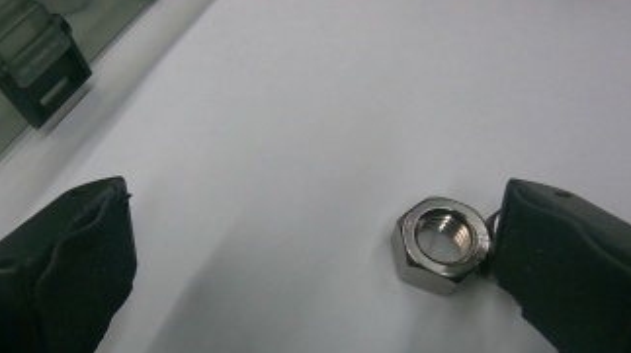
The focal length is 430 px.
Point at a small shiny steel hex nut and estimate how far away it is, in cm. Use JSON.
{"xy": [442, 215], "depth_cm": 11.0}
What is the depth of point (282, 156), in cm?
13.0
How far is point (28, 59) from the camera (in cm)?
11.9
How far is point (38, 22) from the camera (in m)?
0.120
